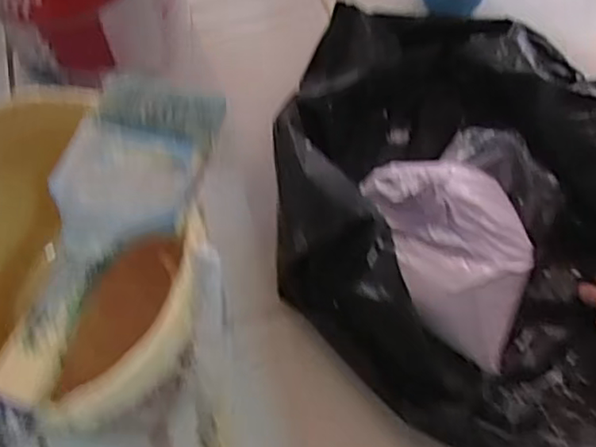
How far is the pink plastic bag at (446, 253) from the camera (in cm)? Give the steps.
Endpoints: (399, 162), (496, 374)
True span ≈ 17.5 cm
Apparent span = √((496 - 399)² + (374 - 162)²) = 233 px
Focal length ≈ 620 px
Depth = focal length · true span / apparent span = 620 · 17.5 / 233 = 46.6 cm
